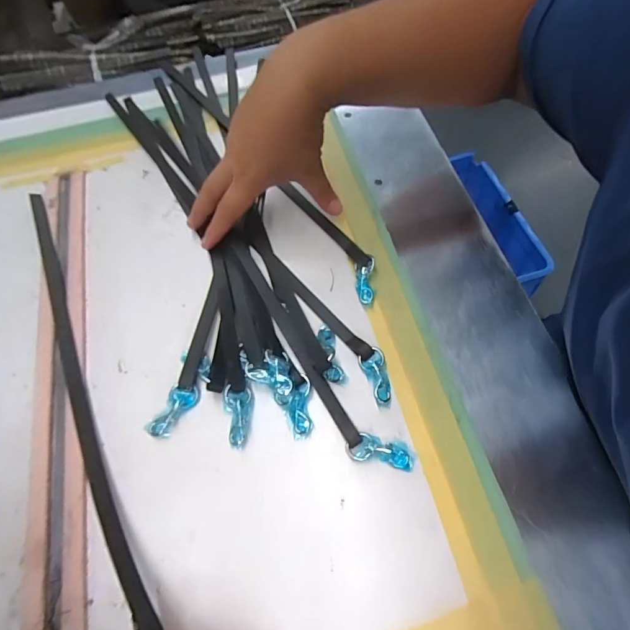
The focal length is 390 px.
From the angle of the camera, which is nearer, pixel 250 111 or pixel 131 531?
pixel 131 531

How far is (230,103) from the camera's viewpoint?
558 mm

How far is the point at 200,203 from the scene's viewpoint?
1.404ft

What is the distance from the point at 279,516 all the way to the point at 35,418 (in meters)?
0.232

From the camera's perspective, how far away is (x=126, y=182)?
50.8 centimetres

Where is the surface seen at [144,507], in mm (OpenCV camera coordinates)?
(-131, 152, 317)

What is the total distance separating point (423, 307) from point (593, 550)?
0.783 ft

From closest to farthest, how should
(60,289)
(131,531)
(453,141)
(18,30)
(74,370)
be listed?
(131,531) → (74,370) → (60,289) → (453,141) → (18,30)

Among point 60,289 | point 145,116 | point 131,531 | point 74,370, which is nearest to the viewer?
point 131,531

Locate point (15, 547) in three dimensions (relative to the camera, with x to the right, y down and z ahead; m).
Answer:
(-0.226, 0.180, 0.320)

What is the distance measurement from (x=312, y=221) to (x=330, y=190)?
0.041 metres

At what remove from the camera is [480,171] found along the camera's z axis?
1146mm

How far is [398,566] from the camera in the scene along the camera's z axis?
10.69 inches

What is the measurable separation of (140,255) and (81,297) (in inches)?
2.75

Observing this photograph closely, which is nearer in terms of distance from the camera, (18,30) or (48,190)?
(48,190)

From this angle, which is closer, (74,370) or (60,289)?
(74,370)

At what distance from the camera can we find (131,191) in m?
0.500

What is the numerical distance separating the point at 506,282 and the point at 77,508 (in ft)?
1.378

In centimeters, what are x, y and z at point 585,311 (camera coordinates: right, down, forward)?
(20.9, -0.2, 28.0)

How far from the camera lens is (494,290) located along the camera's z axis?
0.371 meters

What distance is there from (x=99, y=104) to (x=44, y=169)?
120 mm

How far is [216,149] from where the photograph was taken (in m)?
0.523

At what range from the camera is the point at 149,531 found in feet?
1.006
